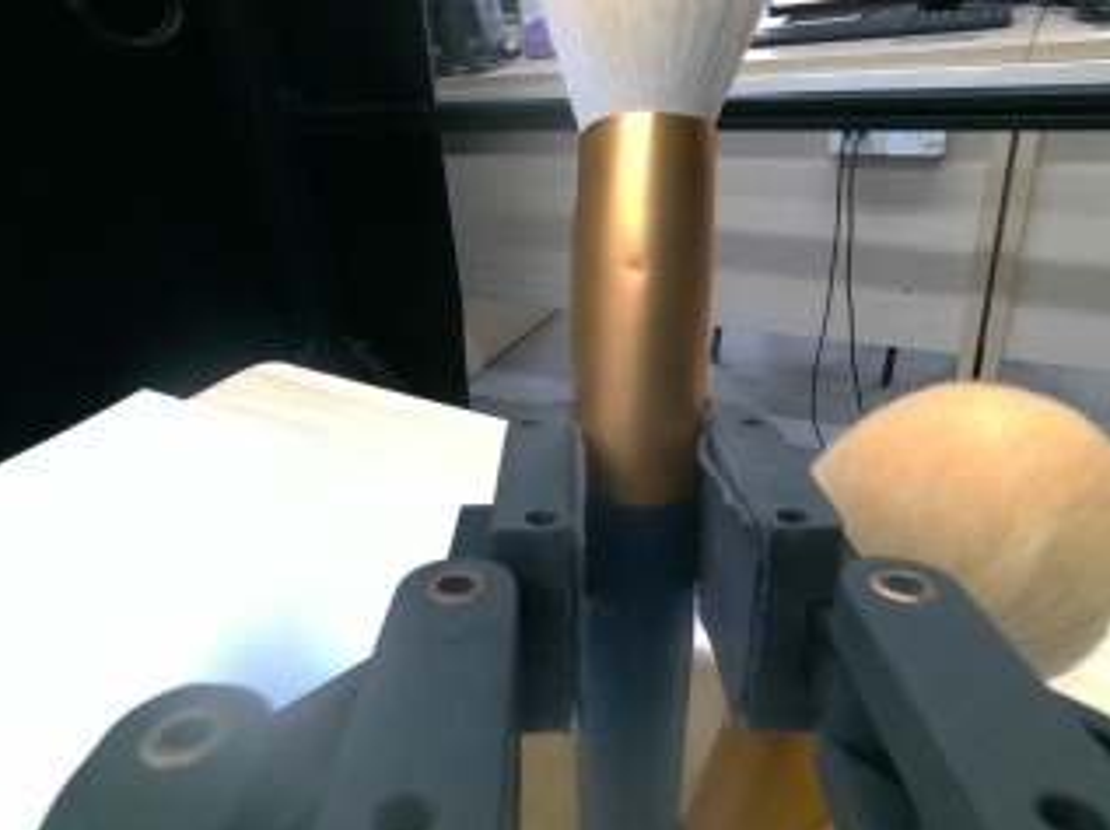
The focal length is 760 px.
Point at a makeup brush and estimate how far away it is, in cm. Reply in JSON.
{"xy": [646, 50], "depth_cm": 8.7}
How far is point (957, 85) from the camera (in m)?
0.80
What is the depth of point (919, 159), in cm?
118.1
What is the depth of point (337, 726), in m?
0.06
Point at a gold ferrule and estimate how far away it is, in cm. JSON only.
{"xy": [646, 152], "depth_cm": 8.9}
